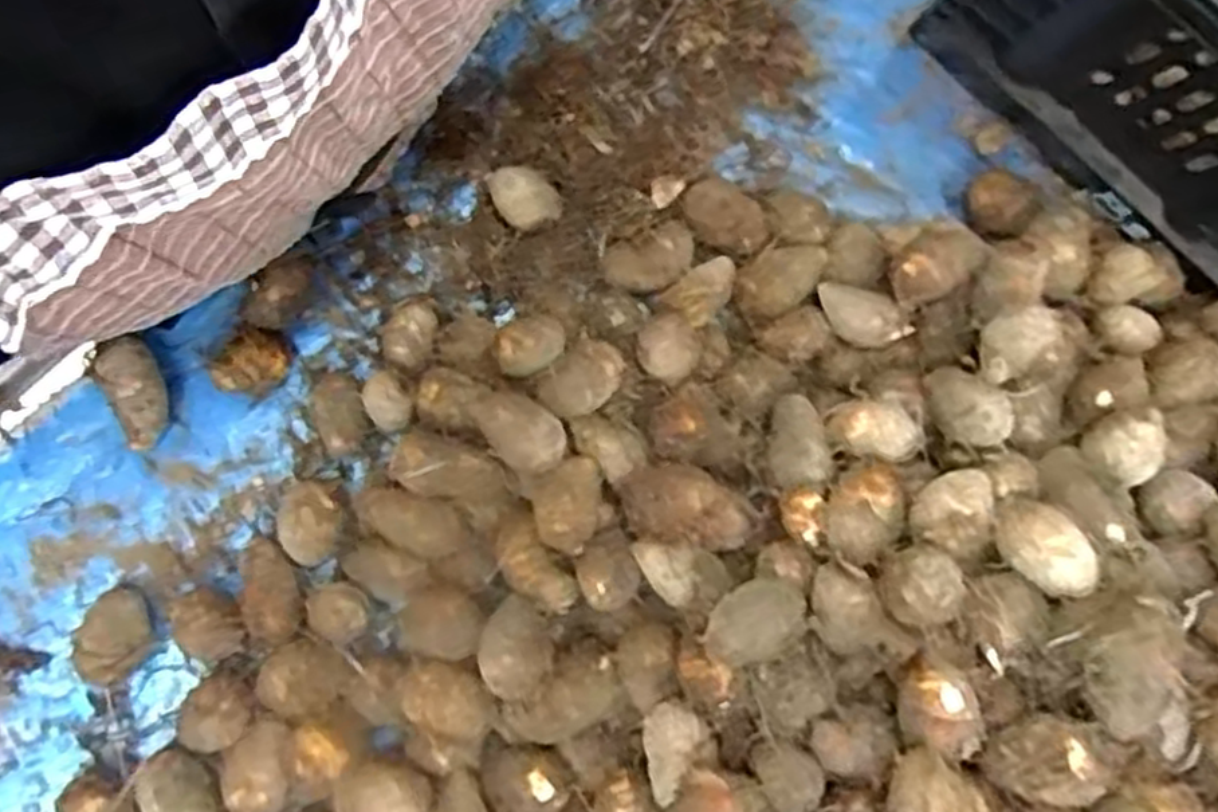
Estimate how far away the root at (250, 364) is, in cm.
57.4
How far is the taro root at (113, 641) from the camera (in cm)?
54.1
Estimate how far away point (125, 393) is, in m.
0.557
